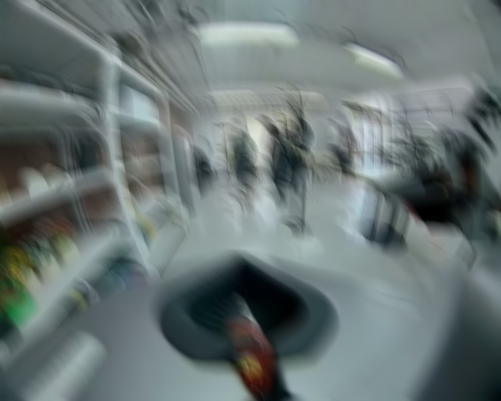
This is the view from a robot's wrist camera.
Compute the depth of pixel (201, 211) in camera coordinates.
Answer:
2.57 m
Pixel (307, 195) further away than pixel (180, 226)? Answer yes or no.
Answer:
Yes
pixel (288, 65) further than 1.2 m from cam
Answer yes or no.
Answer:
Yes
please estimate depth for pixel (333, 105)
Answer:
4.55 m
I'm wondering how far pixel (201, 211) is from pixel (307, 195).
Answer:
2.16 m
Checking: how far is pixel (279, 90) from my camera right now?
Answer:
3.63 m
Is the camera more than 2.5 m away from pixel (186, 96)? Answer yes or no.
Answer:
Yes
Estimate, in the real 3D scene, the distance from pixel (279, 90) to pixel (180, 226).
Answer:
4.38 m
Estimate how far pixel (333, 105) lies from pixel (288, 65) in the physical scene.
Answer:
3.29 m
